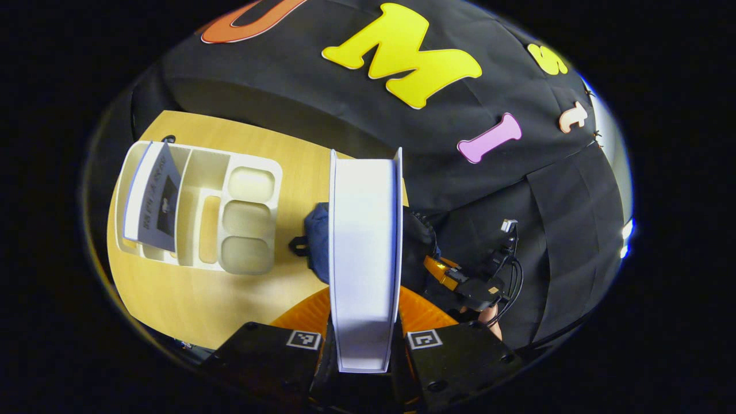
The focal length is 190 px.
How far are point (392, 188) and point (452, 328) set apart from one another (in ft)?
0.302

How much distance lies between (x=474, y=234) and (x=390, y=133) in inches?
25.36

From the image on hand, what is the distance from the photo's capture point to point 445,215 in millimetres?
874

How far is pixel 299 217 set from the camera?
18.82 inches

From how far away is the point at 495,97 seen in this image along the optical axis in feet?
1.202

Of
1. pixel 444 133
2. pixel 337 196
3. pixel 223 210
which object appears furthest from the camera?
pixel 444 133

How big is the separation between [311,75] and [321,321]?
0.551 metres

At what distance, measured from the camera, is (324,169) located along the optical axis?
595 millimetres

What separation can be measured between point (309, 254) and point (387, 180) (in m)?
0.419

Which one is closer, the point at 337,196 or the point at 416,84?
the point at 337,196

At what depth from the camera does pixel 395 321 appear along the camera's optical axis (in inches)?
3.49

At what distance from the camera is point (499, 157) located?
0.588 m

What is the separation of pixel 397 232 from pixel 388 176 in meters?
0.036

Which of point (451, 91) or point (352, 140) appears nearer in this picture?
point (451, 91)

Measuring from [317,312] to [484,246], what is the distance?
907 mm

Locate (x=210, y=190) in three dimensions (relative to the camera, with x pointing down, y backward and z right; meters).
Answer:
(-0.049, -0.302, -0.359)

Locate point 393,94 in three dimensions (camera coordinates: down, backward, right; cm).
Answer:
(-37.2, -42.1, 7.5)

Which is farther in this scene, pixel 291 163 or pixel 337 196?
pixel 291 163

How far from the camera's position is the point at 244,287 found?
0.312 meters

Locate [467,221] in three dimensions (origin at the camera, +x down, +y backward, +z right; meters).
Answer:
(0.065, -0.792, 0.487)

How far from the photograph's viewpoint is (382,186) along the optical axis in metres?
0.101

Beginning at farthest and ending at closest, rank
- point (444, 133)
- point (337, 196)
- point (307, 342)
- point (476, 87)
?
point (444, 133) → point (476, 87) → point (337, 196) → point (307, 342)

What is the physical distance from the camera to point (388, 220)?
0.099 m
